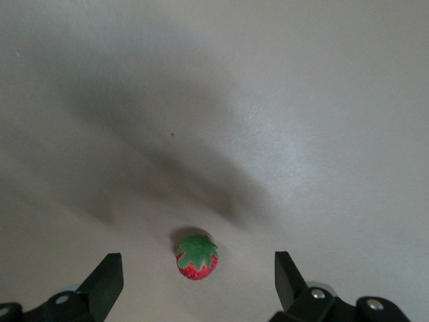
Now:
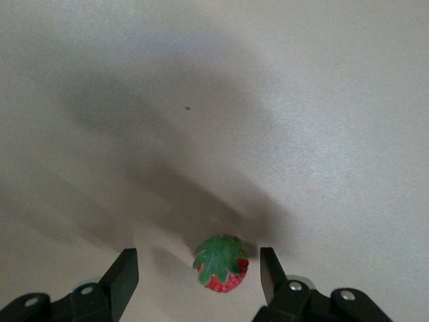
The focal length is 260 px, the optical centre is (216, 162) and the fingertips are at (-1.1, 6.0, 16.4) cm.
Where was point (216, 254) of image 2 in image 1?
[192, 249]
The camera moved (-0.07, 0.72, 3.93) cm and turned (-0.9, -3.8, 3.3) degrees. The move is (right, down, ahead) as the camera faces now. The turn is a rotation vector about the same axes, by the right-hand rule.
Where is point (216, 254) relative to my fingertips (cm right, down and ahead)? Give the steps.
Same point in image 1: (192, 249)
Lens distortion: small
Without the rotation = (192, 249) rotated by (0.9, 3.8, -3.3) degrees = (214, 245)
Parallax in y = 245 - 254 = -9 px, too small to triangulate
Depth ≈ 14.0 cm
Right of the camera = (x - centre x) * depth / focal length = (216 - 216) * 14.0 / 260 = 0.0 cm
Down from the camera = (y - centre y) * depth / focal length = (254 - 162) * 14.0 / 260 = 5.0 cm
From the fingertips = (right, down, depth) - fingertips = (0.0, 5.0, 14.0) - (-1.1, 6.0, 16.4) = (1.1, -1.0, -2.4) cm
Between the fingers? maybe
